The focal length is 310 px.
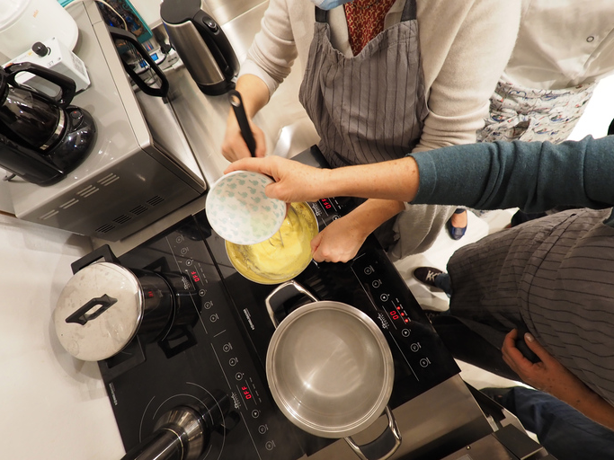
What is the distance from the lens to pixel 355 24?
25.5 inches

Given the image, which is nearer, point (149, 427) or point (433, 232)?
point (149, 427)

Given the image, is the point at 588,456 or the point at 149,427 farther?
the point at 588,456

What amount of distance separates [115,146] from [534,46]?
1068 mm

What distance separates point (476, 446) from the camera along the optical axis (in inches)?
23.7

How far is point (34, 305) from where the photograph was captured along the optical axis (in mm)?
689

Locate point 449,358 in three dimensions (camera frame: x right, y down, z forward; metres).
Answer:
(0.30, 0.27, 0.66)

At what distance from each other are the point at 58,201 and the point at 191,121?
486 millimetres

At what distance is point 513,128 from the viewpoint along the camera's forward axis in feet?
3.39

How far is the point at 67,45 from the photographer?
762 millimetres

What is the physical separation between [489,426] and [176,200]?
37.6 inches

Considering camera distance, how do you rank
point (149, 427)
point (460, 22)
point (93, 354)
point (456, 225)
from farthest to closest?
point (456, 225) > point (149, 427) > point (93, 354) > point (460, 22)

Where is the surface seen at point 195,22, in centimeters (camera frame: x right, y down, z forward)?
(-29, -54, 79)

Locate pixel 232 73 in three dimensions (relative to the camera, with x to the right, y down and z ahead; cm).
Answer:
(-24, -51, 100)

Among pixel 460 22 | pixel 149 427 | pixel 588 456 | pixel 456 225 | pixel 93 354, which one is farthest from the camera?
pixel 456 225

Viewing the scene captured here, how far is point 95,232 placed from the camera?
33.4 inches

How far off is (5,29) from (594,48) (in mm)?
1412

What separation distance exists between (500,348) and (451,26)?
79 cm

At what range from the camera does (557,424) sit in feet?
3.56

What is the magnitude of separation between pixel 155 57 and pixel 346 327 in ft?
3.48

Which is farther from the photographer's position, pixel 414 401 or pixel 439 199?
pixel 414 401

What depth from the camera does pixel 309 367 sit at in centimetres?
66

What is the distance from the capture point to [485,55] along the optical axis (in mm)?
545
